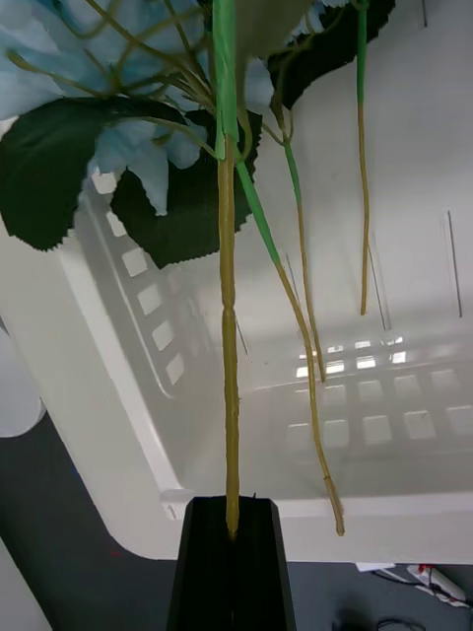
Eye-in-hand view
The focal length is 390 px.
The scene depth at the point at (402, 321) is 276mm.
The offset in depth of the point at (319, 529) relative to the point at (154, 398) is 146mm.
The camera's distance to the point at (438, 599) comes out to 1352mm.
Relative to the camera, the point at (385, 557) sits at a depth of 376mm.
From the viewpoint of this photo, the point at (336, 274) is 275mm away.
